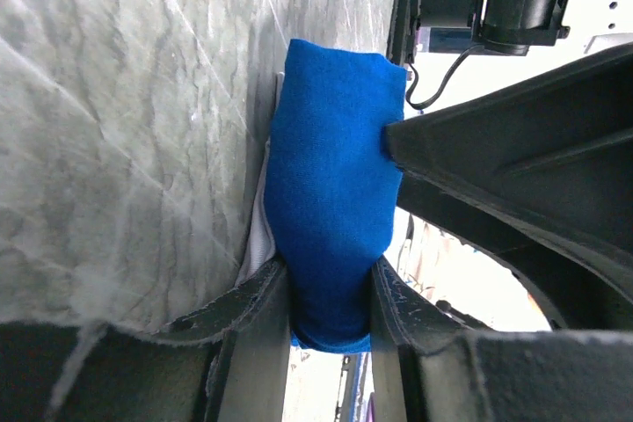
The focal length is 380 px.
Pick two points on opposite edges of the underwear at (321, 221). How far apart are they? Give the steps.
Physical size ≈ 10.3 cm
Edges: (297, 346), (355, 52)
Size in pixels = √((355 - 297)² + (346 - 52)²) = 300 px
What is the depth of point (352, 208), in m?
0.121
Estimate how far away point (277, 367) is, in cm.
9.2
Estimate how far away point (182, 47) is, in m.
0.085
